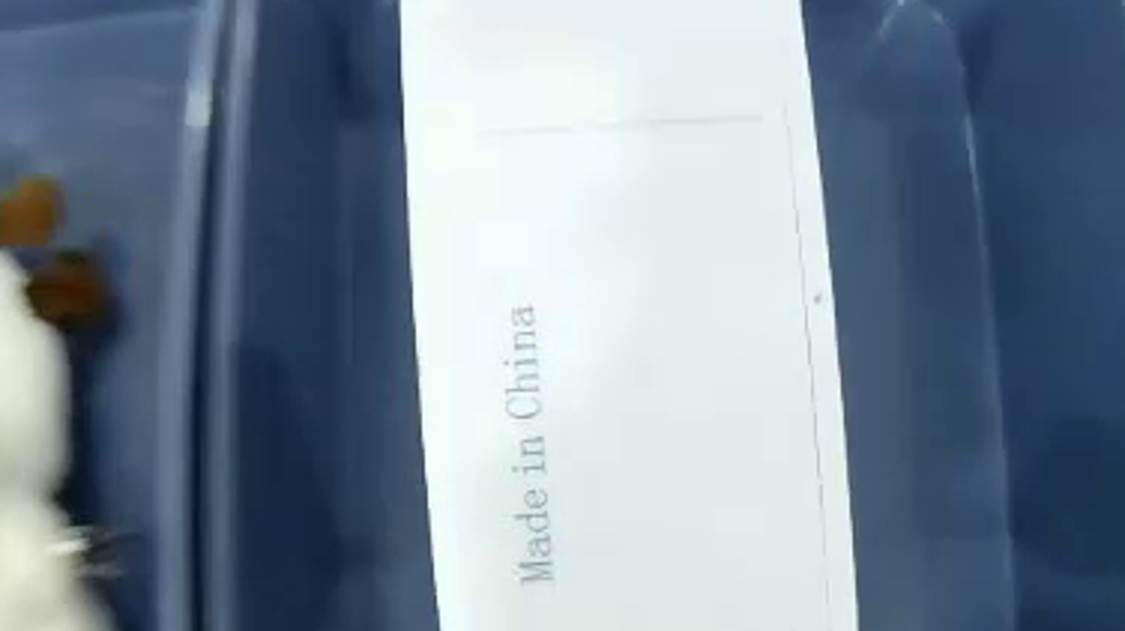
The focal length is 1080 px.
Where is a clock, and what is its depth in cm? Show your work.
Location: (641, 563)
Endpoints: (427, 459), (842, 428)
Apparent span = sqrt((842 - 427)^2 + (459 - 428)^2) = 416 px
Actual span ≈ 4.7 cm
Depth = focal length * actual span / apparent span = 1080 * 4.7 / 416 = 12.2 cm
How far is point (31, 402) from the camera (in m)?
0.232
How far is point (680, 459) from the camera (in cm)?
12.1
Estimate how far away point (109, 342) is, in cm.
27.7
